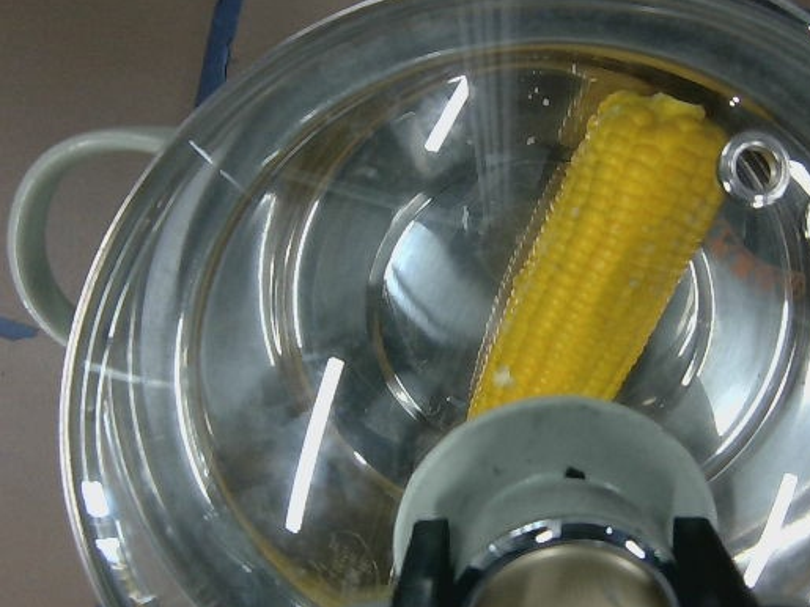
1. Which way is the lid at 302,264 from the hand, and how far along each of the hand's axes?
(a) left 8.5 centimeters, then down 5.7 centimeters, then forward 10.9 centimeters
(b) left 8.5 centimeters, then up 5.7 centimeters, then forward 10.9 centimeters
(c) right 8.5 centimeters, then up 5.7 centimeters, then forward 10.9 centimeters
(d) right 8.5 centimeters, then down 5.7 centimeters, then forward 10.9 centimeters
(b)
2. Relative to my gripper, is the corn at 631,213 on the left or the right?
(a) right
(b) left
(a)
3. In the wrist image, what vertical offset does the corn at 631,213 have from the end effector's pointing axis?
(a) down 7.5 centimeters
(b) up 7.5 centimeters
(b)
